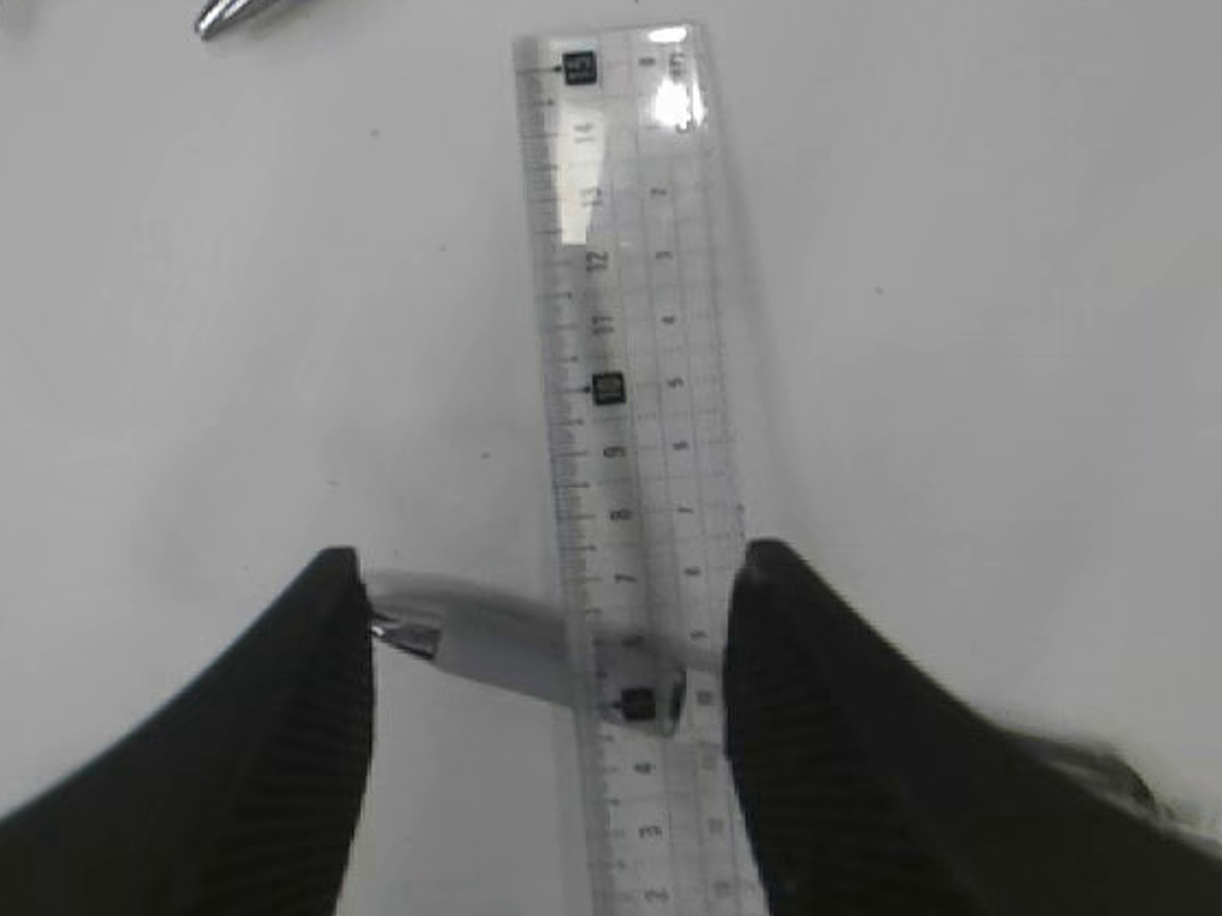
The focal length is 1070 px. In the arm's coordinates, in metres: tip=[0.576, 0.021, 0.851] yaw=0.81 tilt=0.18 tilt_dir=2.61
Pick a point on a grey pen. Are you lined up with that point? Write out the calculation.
Grey pen: at (497, 641)
Spot straight below the gripper: (552, 414)
Gap right in the picture ~ -0.009 m
Gap up in the picture ~ -0.035 m
Picture right, in the arm's axes = (cos(yaw), sin(yaw)) = (cos(0.81), sin(0.81)) = (0.689, 0.724)
Picture up, in the arm's axes = (-sin(yaw), cos(yaw)) = (-0.724, 0.689)
Move = gap right * picture right + gap up * picture up = -0.009 * (0.689, 0.724) + (-0.035) * (-0.724, 0.689) = (0.019, -0.031) m
Target = tip + move = (0.576, 0.021) + (0.019, -0.031) = (0.595, -0.010) m
Distance to move = sqrt(0.019**2 + (-0.031)**2) = 0.036 m
Lined up (within 0.02 m)? 0.036 >= 0.02, so no
